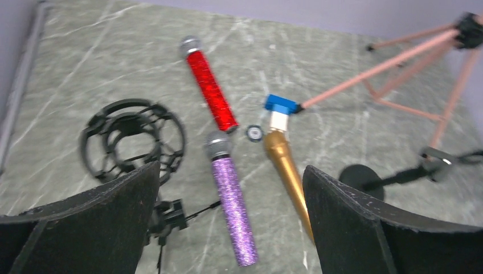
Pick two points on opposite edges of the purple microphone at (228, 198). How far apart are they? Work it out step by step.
Real span ≈ 4.0 cm
Edge pixels: (220, 201), (242, 195)
Span in pixels = √((242 - 220)² + (201 - 195)²) = 23 px
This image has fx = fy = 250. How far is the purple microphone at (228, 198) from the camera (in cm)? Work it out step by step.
Distance from the camera = focal length · real span / span in pixels = 250 · 4.0 / 23 = 43.5 cm
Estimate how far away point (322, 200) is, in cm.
11.3
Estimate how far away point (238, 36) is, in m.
0.61
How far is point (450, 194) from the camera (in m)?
0.59
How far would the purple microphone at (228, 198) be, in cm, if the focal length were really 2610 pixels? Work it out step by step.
Distance from the camera = focal length · real span / span in pixels = 2610 · 4.0 / 23 = 453.9 cm
